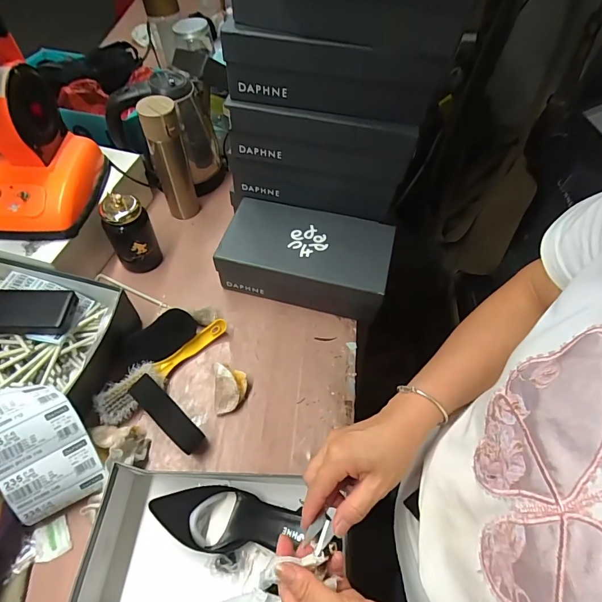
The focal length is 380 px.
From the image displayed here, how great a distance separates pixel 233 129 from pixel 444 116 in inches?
15.33

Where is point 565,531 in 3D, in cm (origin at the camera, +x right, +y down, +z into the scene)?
(14.5, 12.7, 21.1)

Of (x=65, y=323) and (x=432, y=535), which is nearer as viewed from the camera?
(x=432, y=535)

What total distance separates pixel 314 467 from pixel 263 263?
361 millimetres

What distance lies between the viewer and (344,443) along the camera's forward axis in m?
0.354

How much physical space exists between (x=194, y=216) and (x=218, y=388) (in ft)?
1.340

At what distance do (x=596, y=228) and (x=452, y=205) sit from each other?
0.611 meters

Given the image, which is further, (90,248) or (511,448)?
(90,248)

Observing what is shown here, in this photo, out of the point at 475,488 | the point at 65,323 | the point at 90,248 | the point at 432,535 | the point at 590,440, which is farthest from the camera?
the point at 90,248

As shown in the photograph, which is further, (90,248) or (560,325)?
(90,248)

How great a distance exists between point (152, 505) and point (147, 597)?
0.102 m

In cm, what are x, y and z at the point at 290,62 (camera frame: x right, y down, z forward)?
(-1.4, -32.6, 52.7)

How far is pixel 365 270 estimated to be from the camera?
63.9cm

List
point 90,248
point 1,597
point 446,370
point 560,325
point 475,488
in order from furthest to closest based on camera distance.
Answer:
point 90,248 > point 1,597 > point 446,370 > point 475,488 > point 560,325

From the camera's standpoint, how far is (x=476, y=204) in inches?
33.08

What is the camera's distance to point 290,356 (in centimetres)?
66.3

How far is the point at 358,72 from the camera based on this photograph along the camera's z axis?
0.531m

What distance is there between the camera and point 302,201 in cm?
70.6

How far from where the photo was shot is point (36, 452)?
47.3 centimetres

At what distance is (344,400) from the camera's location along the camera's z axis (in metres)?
0.621

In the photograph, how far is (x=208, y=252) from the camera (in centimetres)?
80.3

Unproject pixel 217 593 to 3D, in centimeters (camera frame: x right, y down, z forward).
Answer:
(-10.5, 36.8, 48.4)

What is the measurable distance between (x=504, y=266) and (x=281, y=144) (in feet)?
1.914
